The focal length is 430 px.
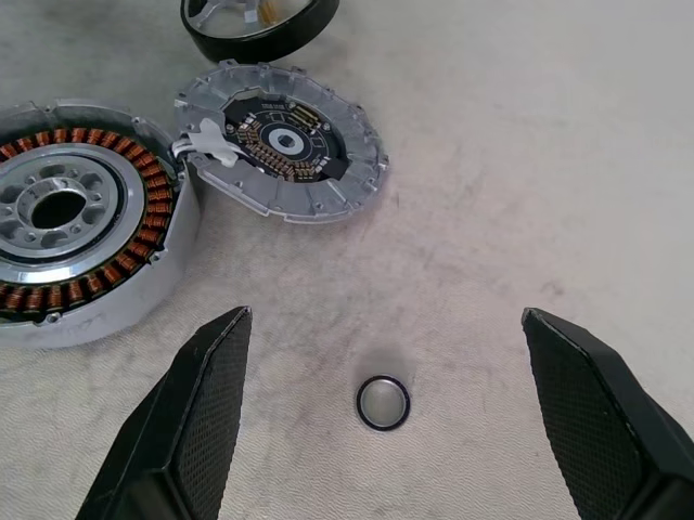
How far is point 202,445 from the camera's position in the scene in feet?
0.233

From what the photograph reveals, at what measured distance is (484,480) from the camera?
143 millimetres

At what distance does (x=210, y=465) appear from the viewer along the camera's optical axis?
0.243 ft

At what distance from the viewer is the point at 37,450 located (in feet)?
0.442

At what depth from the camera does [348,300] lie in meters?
0.173

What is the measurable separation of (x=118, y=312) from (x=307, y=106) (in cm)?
12.2

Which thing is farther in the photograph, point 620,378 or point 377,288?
point 377,288

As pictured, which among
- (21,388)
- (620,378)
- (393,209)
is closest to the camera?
(620,378)

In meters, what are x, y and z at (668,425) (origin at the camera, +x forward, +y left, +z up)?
(0.064, -0.049, -0.025)

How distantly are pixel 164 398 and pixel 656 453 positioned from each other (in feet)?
0.246

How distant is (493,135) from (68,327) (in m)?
0.201

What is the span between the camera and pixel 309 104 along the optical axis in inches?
7.94

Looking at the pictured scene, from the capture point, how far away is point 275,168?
0.176 metres

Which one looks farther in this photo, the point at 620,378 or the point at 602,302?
the point at 602,302

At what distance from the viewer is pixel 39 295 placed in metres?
0.132

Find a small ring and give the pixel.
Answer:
(384, 402)

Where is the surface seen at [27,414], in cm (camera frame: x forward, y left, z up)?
(13.9, 10.3, -5.1)

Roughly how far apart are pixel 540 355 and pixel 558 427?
1.5 cm
